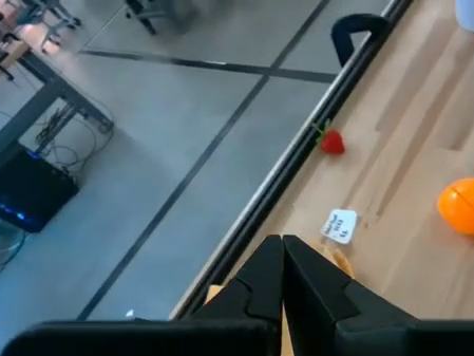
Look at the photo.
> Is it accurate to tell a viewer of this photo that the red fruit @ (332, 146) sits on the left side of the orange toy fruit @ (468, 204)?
Yes.
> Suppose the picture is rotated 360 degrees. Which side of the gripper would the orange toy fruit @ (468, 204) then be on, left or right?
Right.
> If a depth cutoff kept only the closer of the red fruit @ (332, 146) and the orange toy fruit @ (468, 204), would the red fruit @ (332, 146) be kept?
No.
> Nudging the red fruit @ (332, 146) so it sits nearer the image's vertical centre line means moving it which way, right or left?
Left.
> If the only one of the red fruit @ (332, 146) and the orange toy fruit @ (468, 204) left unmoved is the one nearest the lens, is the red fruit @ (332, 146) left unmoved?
No.
